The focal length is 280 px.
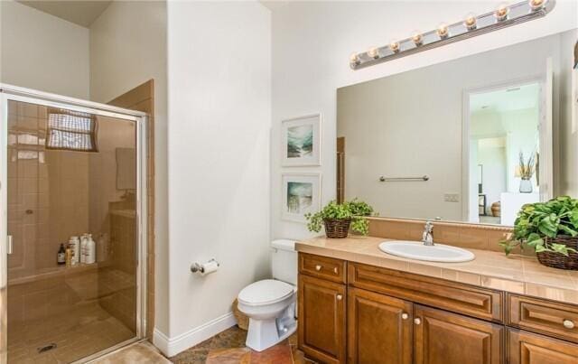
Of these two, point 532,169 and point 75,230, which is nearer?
point 532,169

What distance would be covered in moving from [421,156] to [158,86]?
6.55 ft

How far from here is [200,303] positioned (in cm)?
219

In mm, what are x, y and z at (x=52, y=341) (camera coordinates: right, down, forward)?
(-1774, 1201, 2094)

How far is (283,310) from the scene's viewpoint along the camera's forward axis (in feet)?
6.97

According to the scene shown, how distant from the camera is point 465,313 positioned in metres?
1.31

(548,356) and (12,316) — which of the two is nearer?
(548,356)

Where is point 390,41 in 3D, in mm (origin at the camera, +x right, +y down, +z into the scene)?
(757, -1049, 2076)

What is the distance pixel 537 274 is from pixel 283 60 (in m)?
2.48

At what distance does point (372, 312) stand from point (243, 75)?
218cm

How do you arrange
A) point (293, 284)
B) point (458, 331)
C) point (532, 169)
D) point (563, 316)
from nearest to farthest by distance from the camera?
1. point (563, 316)
2. point (458, 331)
3. point (532, 169)
4. point (293, 284)

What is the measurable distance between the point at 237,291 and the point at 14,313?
5.44 ft

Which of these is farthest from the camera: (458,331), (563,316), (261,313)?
(261,313)

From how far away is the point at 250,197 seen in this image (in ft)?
8.64

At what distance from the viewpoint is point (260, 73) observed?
273 centimetres

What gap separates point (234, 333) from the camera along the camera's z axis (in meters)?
2.31

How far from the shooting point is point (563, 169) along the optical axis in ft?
4.99

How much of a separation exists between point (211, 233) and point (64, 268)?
1340 millimetres

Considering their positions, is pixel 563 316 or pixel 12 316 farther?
pixel 12 316

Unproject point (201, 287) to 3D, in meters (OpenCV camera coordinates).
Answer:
(-0.69, 0.83, 2.20)

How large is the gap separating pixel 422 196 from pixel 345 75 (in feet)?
3.75

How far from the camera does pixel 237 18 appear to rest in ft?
8.24

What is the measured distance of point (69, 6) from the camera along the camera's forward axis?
278 cm
